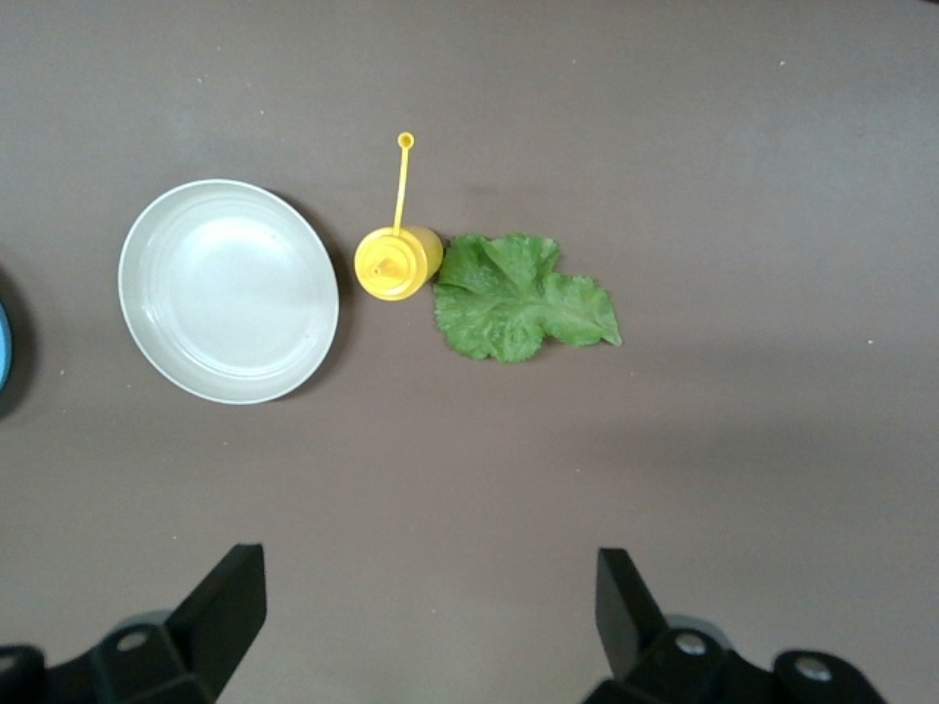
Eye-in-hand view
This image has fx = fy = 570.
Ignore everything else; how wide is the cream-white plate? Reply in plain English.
Width-wise, the cream-white plate comes in at 19.6 cm.
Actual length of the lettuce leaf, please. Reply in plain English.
The longest visible dimension of the lettuce leaf is 15.2 cm.
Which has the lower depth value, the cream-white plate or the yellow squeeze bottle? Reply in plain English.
For the cream-white plate versus the yellow squeeze bottle, closer to the camera is the yellow squeeze bottle.
